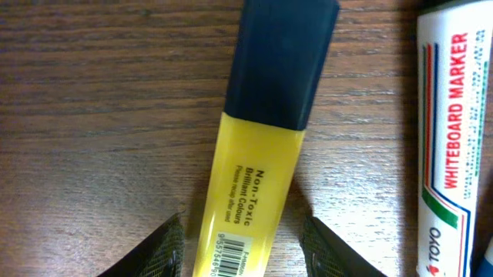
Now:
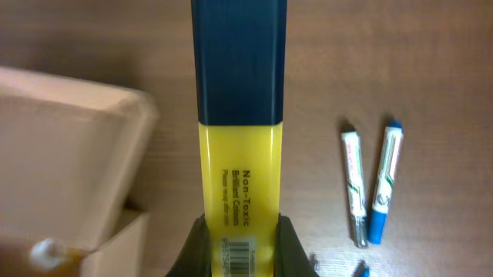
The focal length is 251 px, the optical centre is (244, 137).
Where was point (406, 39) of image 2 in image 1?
out of view
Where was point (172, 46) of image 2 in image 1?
out of view
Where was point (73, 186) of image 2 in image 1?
out of view
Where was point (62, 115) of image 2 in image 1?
out of view
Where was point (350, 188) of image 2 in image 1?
[431, 210]
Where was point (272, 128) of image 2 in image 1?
moved
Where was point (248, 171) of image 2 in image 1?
moved
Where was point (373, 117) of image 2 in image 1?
out of view
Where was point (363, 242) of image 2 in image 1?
out of view
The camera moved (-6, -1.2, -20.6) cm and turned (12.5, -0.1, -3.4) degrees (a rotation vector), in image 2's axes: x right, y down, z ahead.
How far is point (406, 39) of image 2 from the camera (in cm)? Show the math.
Same point in image 1: out of view, so can't triangulate
Depth by eye ≈ 28.1 cm
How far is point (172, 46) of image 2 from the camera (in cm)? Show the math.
Same point in image 1: out of view, so can't triangulate
Depth by eye ≈ 29.2 cm
